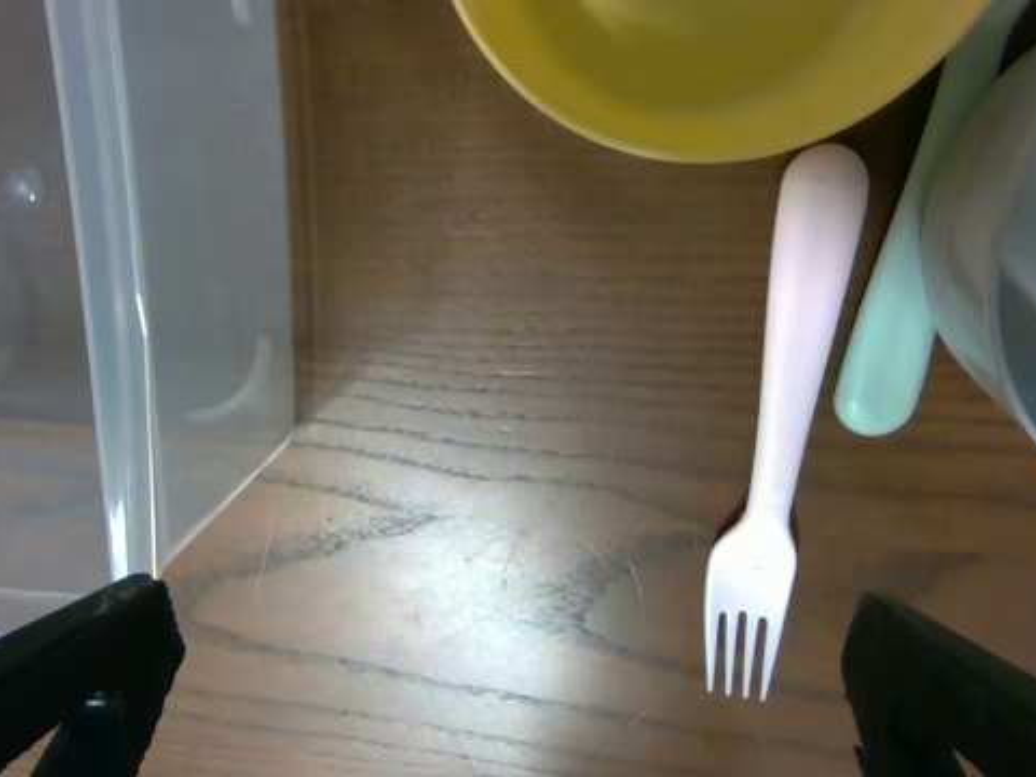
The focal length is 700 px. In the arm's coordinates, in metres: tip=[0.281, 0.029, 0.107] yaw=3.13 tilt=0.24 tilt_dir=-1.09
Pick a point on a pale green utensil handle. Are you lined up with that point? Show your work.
Pale green utensil handle: at (879, 389)
Where the gripper would land: (549, 416)
Error right in the picture ≈ 0.090 m
Error up in the picture ≈ 0.014 m
Picture right, in the arm's axes = (cos(yaw), sin(yaw)) = (cos(3.13), sin(3.13)) = (-1.000, 0.012)
Picture up, in the arm's axes = (-sin(yaw), cos(yaw)) = (-0.012, -1.000)
Move = error right × picture right + error up × picture up = 0.090 × (-1.000, 0.012) + 0.014 × (-0.012, -1.000) = (-0.090, -0.013) m
Goal = tip + move = (0.281, 0.029) + (-0.090, -0.013) = (0.191, 0.016) m
Distance to move = √((-0.090)² + (-0.013)²) = 0.091 m
Lined up (within 0.02 m)? 0.091 ≥ 0.02, so no
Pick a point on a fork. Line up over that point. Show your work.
Fork: at (821, 206)
Where the gripper would land: (549, 416)
Error right in the picture ≈ 0.069 m
Error up in the picture ≈ 0.063 m
Picture right, in the arm's axes = (cos(yaw), sin(yaw)) = (cos(3.13), sin(3.13)) = (-1.000, 0.012)
Picture up, in the arm's axes = (-sin(yaw), cos(yaw)) = (-0.012, -1.000)
Move = error right × picture right + error up × picture up = 0.069 × (-1.000, 0.012) + 0.063 × (-0.012, -1.000) = (-0.070, -0.062) m
Goal = tip + move = (0.281, 0.029) + (-0.070, -0.062) = (0.211, -0.033) m
Distance to move = √((-0.070)² + (-0.062)²) = 0.094 m
Lined up before moving (within 0.02 m)? 0.094 ≥ 0.02, so no
